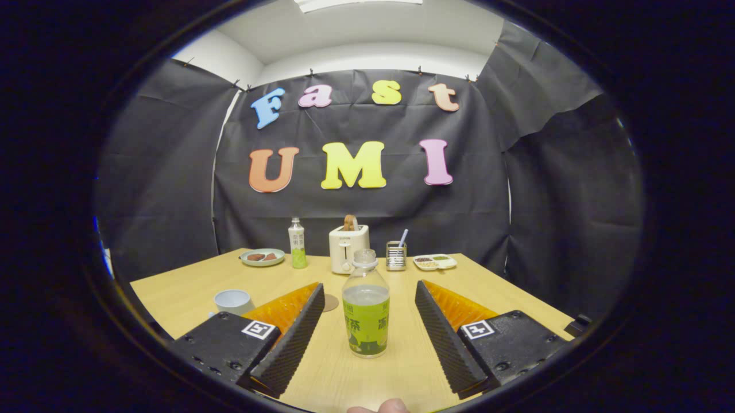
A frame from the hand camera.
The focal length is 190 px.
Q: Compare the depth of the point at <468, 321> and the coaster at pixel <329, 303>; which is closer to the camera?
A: The point at <468, 321>
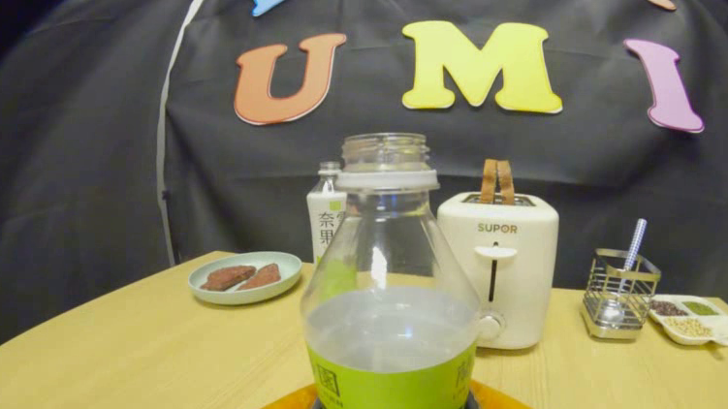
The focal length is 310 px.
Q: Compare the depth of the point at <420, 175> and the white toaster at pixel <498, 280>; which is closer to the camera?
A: The point at <420, 175>
